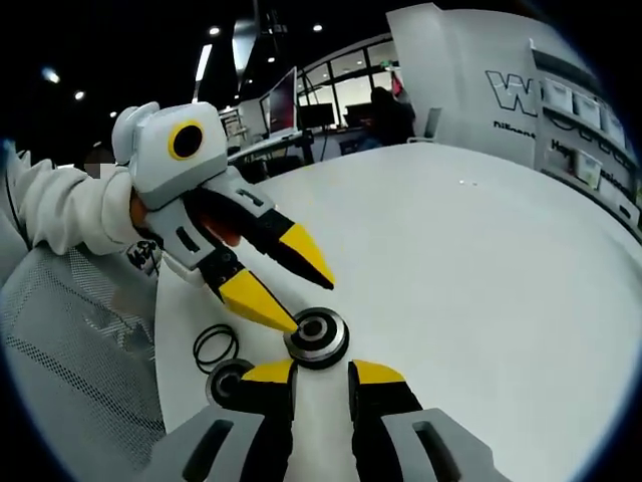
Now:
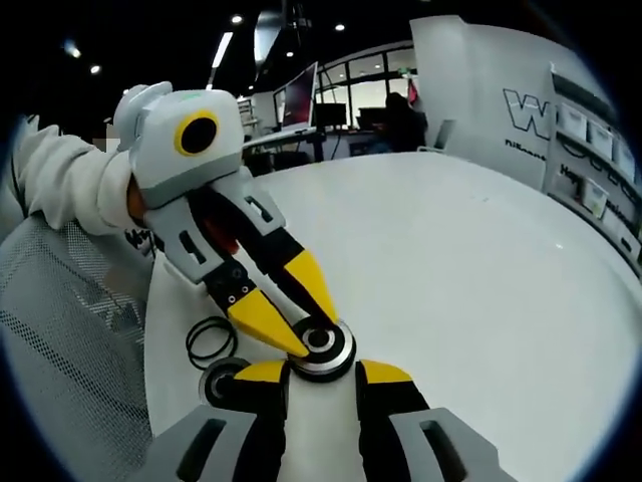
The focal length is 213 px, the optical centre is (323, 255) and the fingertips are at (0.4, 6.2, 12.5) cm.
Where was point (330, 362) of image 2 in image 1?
[324, 349]
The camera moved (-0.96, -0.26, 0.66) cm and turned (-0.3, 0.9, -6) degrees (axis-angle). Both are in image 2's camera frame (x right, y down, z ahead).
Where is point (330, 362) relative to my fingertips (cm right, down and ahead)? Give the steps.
Match in image 1: (324, 349)
Lens distortion: small
With the camera's turn undone = (324, 349) rotated by (0.3, -0.9, 6) degrees = (311, 347)
Disparity in x = 311 − 330 = -19 px
Pixels from centre = 311 − 323 = -12 px
Depth = (focal length × move right − pixels from centre × move ahead) / disparity = (213 × (-0.96) − (-12) × 0.66) / (-19) = (-204.48 − (-7.92)) / (-19) = -196.56 / (-19) = 10.3 cm
Right of the camera ≈ 0.4 cm
Down from the camera ≈ 5.7 cm
Offset = (right, down, depth) − fingertips = (0.4, 5.7, 10.3) − (0.4, 6.2, 12.5) = (0.0, -0.5, -2.2) cm
Between the fingers? yes
